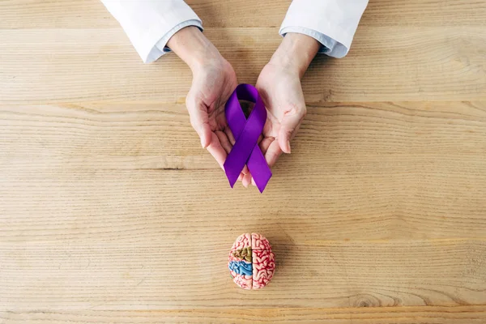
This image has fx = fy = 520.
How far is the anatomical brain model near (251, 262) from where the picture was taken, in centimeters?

70.1 centimeters

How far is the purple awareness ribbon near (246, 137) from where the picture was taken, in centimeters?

73.4 centimeters

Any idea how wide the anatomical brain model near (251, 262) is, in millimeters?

63 millimeters

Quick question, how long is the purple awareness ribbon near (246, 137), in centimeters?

15.6 centimeters

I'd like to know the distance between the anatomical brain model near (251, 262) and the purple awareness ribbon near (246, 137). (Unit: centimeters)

17.3 centimeters

